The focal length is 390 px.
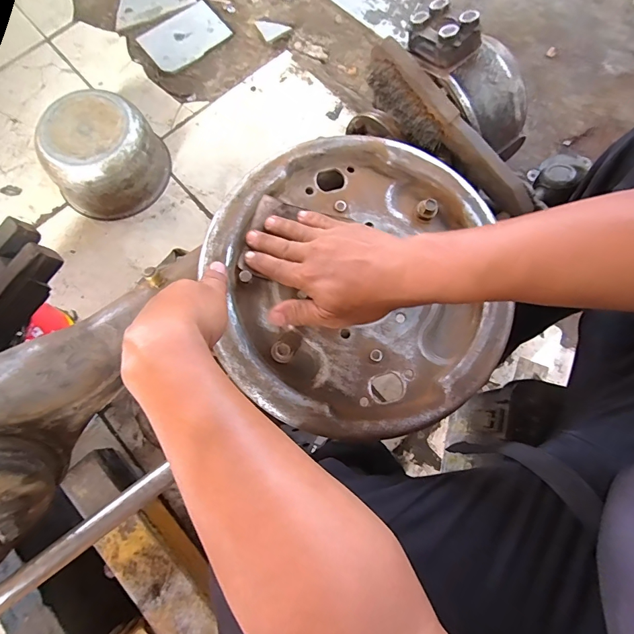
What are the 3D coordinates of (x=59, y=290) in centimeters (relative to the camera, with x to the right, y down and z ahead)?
(-50.6, -5.2, 74.3)

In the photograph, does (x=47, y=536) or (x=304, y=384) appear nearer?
(x=304, y=384)

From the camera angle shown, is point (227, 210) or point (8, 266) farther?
point (8, 266)

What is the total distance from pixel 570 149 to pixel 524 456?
75.1cm

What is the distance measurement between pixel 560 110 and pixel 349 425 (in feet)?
2.922

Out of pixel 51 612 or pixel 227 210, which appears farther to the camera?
pixel 51 612

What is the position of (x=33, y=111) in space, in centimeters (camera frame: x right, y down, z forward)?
(-62.4, -45.0, 84.8)

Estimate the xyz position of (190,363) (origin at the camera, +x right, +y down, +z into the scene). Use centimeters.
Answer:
(-7.4, 2.7, 22.3)

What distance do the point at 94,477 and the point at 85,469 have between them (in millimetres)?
17

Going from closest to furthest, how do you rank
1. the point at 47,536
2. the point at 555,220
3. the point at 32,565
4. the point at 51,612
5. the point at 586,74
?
1. the point at 555,220
2. the point at 32,565
3. the point at 51,612
4. the point at 47,536
5. the point at 586,74

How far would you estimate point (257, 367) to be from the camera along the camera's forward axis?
35.0 centimetres

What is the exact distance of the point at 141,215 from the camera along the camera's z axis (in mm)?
796

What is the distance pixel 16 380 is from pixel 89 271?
474mm

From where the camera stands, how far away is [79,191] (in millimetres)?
715

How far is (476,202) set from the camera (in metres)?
0.406

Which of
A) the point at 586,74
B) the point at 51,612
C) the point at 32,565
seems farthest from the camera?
the point at 586,74

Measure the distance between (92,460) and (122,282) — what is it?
36.6cm

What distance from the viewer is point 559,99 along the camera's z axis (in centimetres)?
87.3

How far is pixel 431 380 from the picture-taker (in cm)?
36.9

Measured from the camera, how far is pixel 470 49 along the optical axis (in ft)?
1.374

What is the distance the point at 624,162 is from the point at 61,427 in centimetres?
61.3

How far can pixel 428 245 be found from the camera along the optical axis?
0.295 meters

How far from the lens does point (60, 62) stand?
2.906ft
